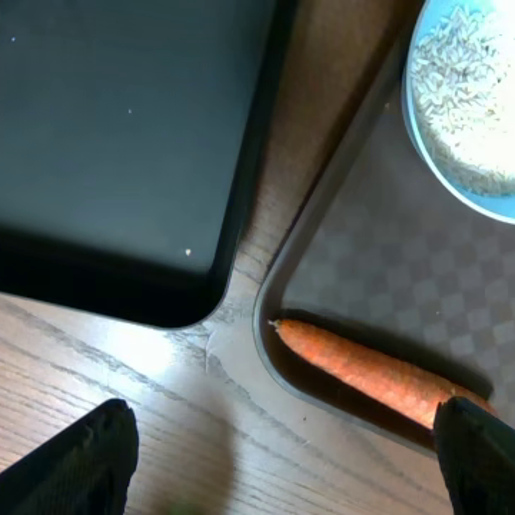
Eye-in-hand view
<question>If the camera panned right, would the carrot at (x=401, y=385)'s distance from the centre of the view grow?</question>
<answer>No</answer>
<question>Suppose a bug flipped the camera feed horizontally. Would the white rice at (x=499, y=145) then show up to the left or right of the carrot at (x=401, y=385)?</question>
<answer>Left</answer>
<question>The white rice at (x=499, y=145) lands on which side, left or right, if the image is flipped side-to-side?</question>
<answer>Left</answer>
